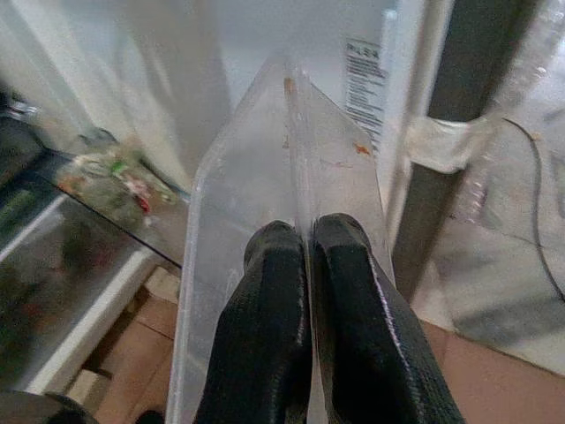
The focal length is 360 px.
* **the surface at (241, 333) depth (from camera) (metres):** 0.06
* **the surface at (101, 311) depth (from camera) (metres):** 0.81
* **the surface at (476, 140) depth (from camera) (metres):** 0.24
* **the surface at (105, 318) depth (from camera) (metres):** 0.82
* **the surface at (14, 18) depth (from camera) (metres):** 0.44
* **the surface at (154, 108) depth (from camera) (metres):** 0.42
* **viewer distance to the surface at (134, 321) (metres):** 0.85
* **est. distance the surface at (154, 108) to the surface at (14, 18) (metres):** 0.21
